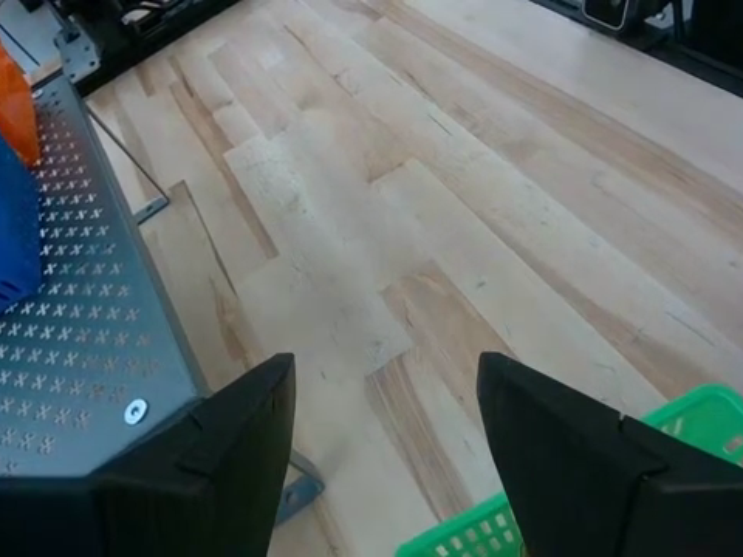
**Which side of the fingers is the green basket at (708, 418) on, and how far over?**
5 in right.

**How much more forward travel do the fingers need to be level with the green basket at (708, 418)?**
I'd say 3 in.

